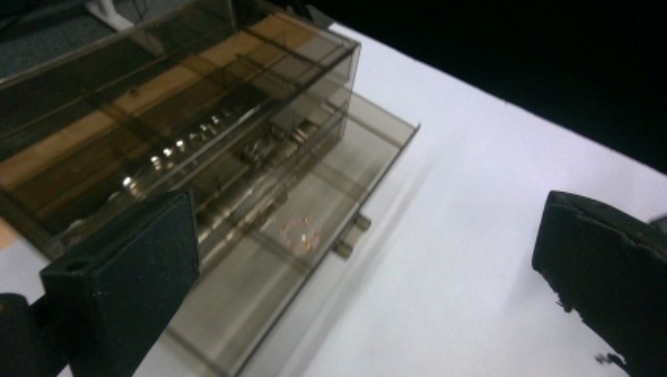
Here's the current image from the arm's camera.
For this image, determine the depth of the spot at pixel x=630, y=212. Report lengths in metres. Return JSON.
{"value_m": 0.332}
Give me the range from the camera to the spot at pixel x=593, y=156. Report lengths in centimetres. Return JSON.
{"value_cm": 37.5}
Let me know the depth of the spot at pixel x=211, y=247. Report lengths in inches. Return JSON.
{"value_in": 8.8}
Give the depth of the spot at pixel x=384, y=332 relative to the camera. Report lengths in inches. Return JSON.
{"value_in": 9.3}
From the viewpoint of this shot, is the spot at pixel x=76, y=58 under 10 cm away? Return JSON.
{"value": false}
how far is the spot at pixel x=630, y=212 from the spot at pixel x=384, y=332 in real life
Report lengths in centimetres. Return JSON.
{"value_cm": 28.4}
